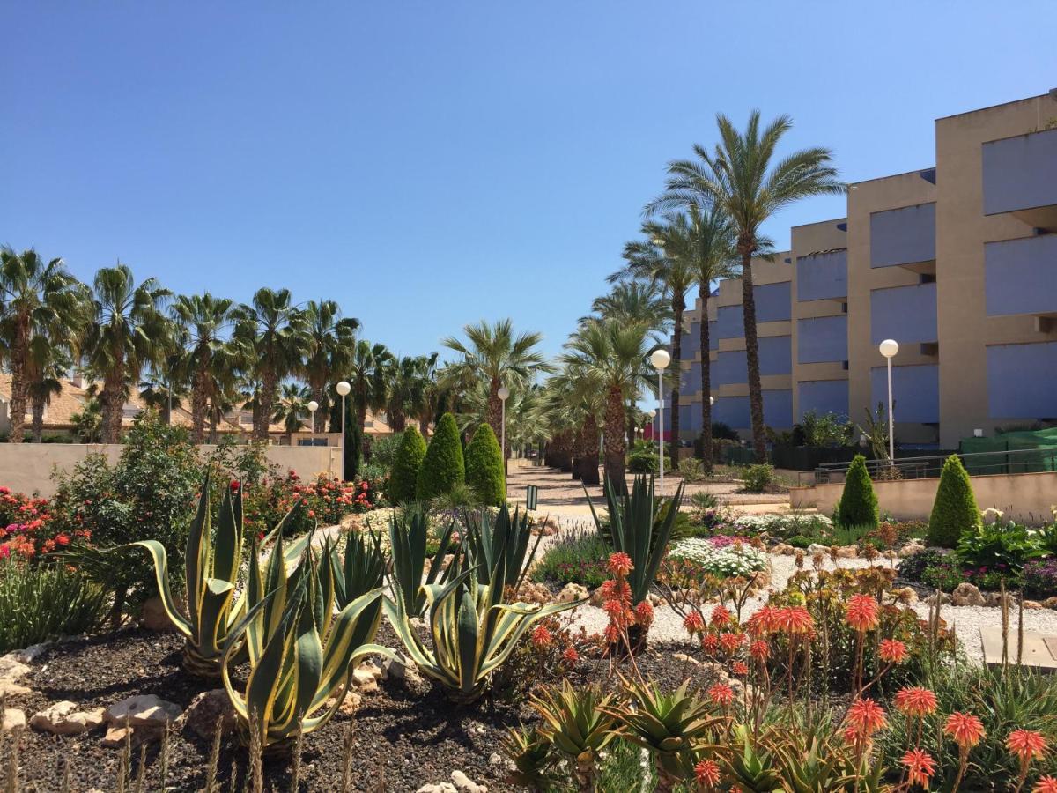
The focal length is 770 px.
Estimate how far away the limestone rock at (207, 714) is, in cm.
386.1
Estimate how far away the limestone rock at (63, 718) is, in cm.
394.5
